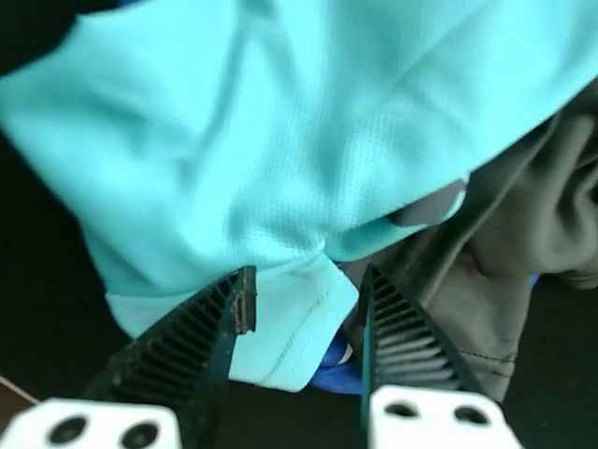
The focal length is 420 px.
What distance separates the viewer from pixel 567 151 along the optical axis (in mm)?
157

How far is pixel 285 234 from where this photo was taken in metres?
0.139

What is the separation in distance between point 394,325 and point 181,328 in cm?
5.0

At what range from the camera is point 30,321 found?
22.3cm

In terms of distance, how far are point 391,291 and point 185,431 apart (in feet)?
0.208

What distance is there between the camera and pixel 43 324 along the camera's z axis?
0.223m

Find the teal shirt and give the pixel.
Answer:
(280, 141)

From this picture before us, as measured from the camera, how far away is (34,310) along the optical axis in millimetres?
222

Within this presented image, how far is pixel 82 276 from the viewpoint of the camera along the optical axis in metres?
0.215

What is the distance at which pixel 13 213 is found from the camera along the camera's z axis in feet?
0.710

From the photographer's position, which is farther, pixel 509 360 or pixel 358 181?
pixel 509 360

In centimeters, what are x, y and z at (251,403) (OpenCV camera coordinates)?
(-1.9, 9.6, 22.1)

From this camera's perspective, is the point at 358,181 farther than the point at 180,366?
Yes

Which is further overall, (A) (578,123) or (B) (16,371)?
(B) (16,371)

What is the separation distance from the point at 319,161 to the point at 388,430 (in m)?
0.084

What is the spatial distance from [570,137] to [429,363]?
0.379 ft

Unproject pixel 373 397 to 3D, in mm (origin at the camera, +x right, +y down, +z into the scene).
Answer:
(16, 33, 78)

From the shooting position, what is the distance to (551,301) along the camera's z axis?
0.623ft
